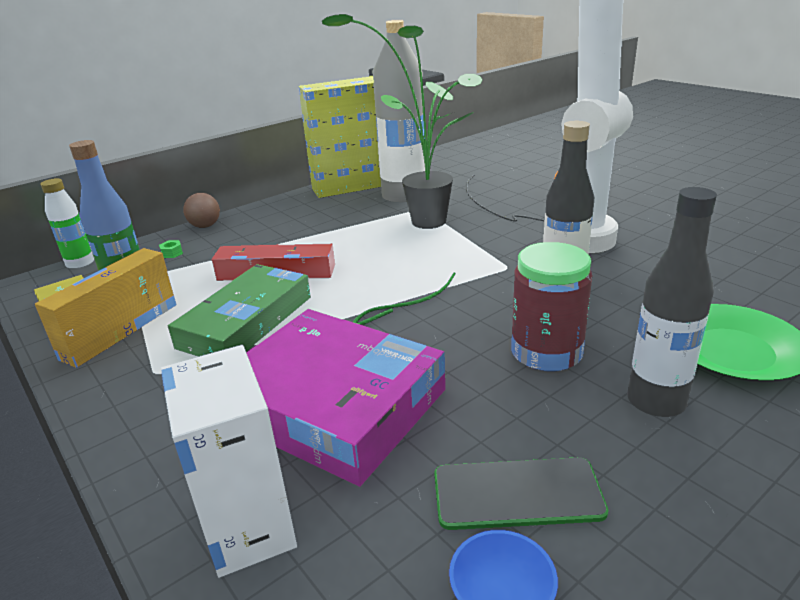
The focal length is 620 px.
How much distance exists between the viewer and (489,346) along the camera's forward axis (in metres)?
0.758

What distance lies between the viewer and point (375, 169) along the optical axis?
1.233 metres

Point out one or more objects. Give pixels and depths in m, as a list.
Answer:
- box [240, 311]: 0.789 m

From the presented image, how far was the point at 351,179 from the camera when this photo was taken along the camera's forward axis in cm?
122.6

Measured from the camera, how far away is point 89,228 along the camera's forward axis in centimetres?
82.6

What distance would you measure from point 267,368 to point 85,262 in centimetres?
53.8

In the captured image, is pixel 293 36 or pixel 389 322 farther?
pixel 293 36

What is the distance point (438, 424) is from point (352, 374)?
4.08 inches

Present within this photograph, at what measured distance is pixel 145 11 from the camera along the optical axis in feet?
11.532

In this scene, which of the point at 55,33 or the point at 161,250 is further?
the point at 55,33

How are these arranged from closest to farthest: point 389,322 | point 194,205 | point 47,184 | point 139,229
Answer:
point 389,322
point 47,184
point 194,205
point 139,229

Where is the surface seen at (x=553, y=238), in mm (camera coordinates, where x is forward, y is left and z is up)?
(803, -199, 80)

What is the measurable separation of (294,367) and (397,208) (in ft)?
1.853

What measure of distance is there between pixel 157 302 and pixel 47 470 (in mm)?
1409

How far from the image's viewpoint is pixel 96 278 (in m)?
0.787

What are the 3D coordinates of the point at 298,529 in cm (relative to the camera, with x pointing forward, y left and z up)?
(53.9, 8.8, -20.0)

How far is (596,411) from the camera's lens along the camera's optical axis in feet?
2.124

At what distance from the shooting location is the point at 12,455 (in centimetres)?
198.6
